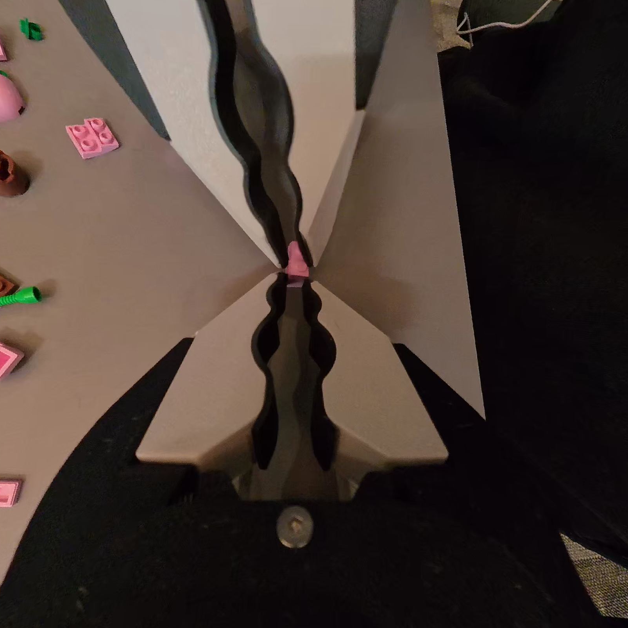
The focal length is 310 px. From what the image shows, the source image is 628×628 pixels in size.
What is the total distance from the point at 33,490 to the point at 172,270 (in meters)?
0.098

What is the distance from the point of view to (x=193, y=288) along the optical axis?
142 millimetres

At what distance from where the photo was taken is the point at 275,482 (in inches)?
5.24

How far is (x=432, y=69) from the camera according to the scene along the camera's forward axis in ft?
0.686

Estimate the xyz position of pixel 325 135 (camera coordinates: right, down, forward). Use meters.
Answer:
(0.003, -0.054, 0.095)

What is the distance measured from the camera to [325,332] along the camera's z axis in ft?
0.332

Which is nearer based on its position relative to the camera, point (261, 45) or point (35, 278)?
point (261, 45)

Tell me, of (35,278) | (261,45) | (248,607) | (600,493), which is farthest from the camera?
(600,493)

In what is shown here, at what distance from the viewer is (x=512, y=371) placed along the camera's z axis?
0.567 feet

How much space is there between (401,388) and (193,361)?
0.184 feet

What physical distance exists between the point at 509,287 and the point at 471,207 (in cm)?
5.3

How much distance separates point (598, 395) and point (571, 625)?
13.6 cm

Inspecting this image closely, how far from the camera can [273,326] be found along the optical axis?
4.14 inches

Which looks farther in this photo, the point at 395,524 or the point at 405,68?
the point at 405,68

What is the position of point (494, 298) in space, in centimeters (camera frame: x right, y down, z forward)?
(9.9, -0.9, 17.8)

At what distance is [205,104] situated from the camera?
93 mm

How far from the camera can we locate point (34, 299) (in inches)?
4.67

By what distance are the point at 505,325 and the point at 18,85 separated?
269 millimetres

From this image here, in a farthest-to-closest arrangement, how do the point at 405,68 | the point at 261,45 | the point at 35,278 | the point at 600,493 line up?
the point at 405,68 > the point at 600,493 > the point at 35,278 > the point at 261,45

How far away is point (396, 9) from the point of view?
0.699 feet

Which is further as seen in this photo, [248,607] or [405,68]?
[405,68]

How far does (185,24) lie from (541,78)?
184 millimetres

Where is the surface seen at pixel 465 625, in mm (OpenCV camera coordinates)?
(19, 40, 42)
